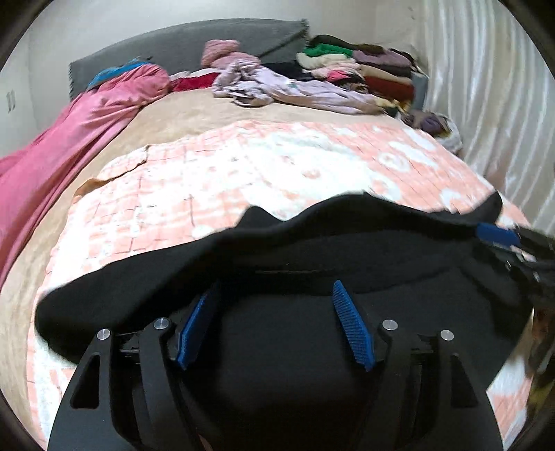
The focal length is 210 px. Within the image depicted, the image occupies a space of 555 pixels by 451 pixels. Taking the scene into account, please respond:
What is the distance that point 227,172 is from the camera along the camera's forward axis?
0.958 feet

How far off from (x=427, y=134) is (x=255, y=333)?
2.660 ft

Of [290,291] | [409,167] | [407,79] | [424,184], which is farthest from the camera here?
[407,79]

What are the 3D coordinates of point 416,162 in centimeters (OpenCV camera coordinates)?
(29.8, -14.0, 36.6)

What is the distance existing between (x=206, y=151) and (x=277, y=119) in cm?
24.4

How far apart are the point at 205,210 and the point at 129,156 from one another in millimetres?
272

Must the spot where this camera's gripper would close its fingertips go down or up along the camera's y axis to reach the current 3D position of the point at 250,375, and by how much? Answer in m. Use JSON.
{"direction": "down", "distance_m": 0.041}

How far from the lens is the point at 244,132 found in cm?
39.8

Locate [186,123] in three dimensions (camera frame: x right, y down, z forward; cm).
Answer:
(-24.8, -29.2, 50.5)

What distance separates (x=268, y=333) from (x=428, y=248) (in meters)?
0.17

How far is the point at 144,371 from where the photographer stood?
0.148ft

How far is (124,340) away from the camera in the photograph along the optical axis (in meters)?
0.06

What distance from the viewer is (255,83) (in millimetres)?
671

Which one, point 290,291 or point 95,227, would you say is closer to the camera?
point 290,291

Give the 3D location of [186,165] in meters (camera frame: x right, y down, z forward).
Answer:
(-0.145, -0.102, 0.314)

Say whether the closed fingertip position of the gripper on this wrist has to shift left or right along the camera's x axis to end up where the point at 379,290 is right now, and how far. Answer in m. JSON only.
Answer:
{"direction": "right", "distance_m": 0.081}

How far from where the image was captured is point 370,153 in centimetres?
37.0

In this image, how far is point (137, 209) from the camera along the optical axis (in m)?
0.23

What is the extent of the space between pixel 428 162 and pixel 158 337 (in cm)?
53.2

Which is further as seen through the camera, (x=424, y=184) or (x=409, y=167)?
(x=409, y=167)

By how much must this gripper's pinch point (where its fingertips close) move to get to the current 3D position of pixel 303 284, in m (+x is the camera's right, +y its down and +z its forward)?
(0.019, 0.003, 0.009)

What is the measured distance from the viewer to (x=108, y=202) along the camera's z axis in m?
0.24

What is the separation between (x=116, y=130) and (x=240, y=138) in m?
0.52

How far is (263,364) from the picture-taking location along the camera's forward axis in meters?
0.10

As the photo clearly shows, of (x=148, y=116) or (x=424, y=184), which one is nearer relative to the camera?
(x=424, y=184)

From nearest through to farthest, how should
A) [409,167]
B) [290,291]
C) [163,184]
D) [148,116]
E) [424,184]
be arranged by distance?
[290,291], [163,184], [424,184], [409,167], [148,116]

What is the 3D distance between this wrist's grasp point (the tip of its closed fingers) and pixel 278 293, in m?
0.01
